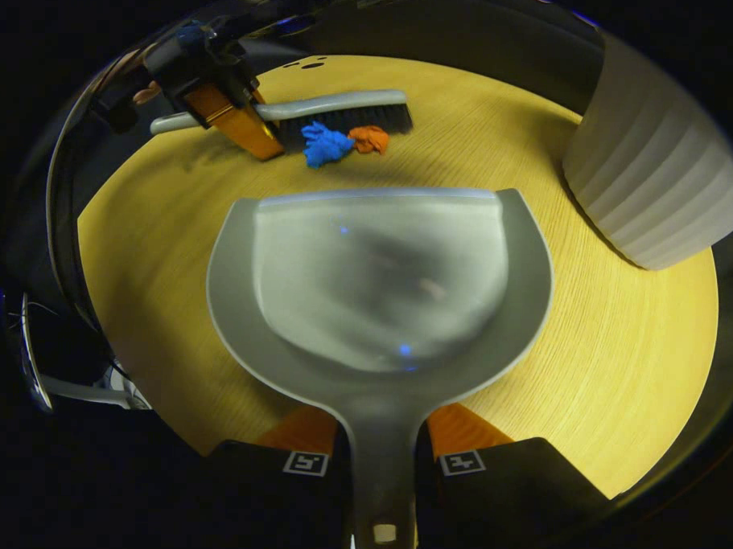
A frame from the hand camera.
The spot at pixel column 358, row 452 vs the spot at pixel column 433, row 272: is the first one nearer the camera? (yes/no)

Yes

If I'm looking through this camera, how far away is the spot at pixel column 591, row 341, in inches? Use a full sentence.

From where the picture was taken, the spot at pixel column 591, row 341 is about 5.1 inches away.

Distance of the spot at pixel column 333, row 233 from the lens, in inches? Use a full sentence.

The depth at the spot at pixel column 333, row 233 is 6.7 inches.

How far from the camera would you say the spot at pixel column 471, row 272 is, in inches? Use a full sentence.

The spot at pixel column 471, row 272 has a depth from the camera of 6.0 inches.

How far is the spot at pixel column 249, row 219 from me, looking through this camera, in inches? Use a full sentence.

The spot at pixel column 249, row 219 appears at a camera distance of 6.6 inches.

